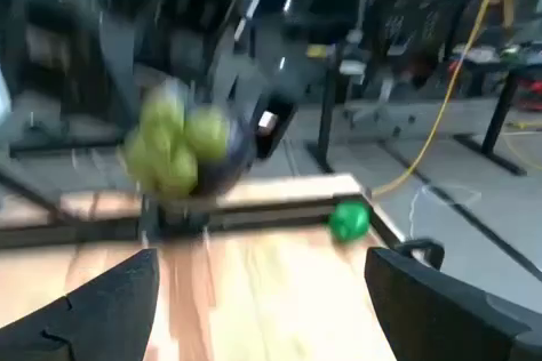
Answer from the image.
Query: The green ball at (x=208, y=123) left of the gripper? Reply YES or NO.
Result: YES
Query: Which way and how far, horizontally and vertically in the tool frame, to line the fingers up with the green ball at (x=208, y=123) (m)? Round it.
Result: Move 0.02 m left and 0.03 m up.
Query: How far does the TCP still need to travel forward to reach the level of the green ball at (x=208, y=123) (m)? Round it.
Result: I'd say 0.09 m.
